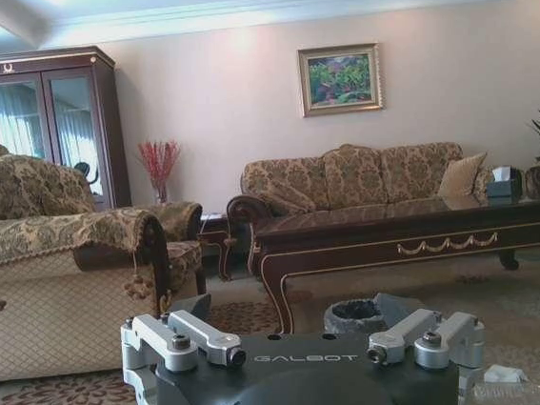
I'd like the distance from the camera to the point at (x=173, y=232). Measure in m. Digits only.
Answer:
2.12
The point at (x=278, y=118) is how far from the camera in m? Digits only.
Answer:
3.64
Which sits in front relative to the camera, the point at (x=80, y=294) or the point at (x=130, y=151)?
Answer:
point at (x=80, y=294)
